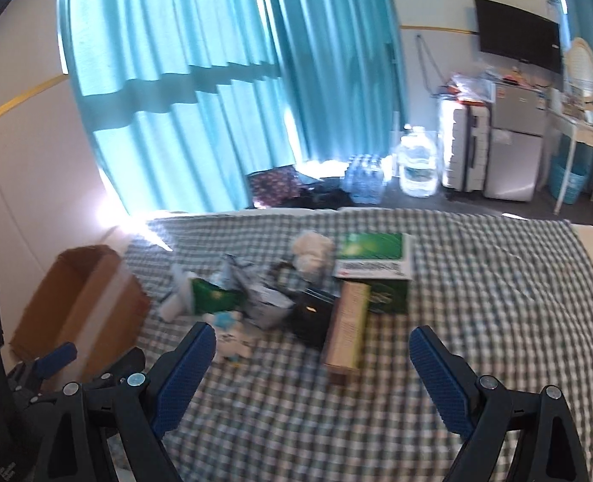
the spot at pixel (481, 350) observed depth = 0.229 m.
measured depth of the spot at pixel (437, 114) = 1.460 m.
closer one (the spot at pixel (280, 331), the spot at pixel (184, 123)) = The spot at pixel (280, 331).
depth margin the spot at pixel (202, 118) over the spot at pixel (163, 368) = 1.028 m.
